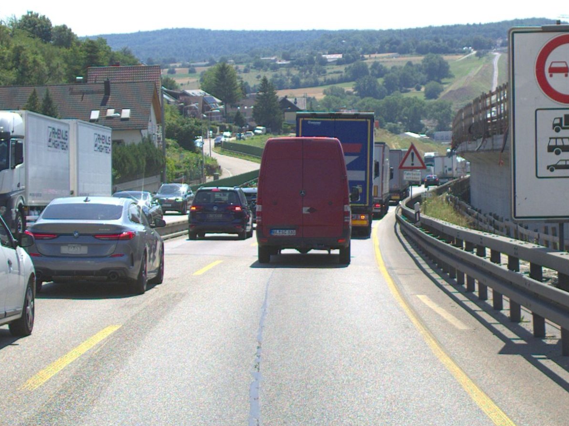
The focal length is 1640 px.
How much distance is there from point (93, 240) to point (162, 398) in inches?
423

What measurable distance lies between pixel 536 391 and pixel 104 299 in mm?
11014

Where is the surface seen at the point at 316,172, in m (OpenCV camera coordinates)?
(0.64, -0.82, 33.14)

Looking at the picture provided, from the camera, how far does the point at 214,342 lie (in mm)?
16864

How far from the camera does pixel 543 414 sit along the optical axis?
1158 cm

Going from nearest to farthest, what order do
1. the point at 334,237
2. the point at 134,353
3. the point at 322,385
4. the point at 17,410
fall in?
the point at 17,410, the point at 322,385, the point at 134,353, the point at 334,237

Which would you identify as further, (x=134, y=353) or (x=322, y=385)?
(x=134, y=353)

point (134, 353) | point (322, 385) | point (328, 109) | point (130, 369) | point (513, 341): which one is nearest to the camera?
point (322, 385)

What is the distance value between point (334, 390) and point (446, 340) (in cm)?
457

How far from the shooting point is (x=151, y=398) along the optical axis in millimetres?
12397

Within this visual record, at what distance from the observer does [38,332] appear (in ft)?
55.1

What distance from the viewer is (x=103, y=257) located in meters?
22.7

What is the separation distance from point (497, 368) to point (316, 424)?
12.7 feet

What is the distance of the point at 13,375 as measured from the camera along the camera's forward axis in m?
13.8

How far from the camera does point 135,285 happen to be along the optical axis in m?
23.7

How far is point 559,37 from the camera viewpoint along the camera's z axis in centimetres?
1683

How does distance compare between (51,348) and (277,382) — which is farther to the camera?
(51,348)

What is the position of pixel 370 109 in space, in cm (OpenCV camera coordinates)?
(280, -336, 5365)

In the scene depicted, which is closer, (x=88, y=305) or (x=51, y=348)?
(x=51, y=348)

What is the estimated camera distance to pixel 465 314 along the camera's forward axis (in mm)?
20978

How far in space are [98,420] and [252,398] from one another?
1.68m

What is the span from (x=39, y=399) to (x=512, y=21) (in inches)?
280

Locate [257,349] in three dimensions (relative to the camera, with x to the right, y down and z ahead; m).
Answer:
(-0.26, 1.33, 16.19)
